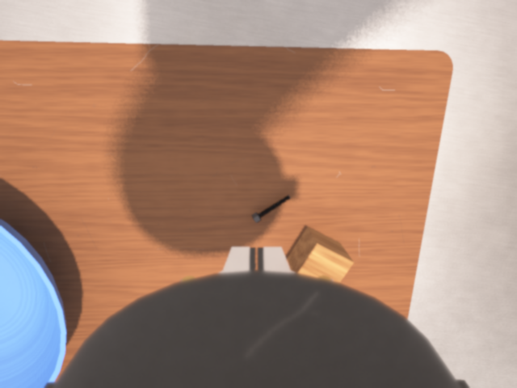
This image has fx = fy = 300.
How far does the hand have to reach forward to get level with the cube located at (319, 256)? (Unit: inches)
I'd say 2.1in.
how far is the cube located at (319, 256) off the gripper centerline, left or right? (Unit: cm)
Close to 4.0cm right.
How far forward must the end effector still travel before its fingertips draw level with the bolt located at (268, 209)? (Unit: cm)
Still 7.6cm.
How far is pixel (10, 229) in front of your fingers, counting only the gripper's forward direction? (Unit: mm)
Still 38mm.
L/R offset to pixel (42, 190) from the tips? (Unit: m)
Roughly 0.140m left for pixel (42, 190).
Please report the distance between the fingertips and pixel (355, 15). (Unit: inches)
6.0in away.
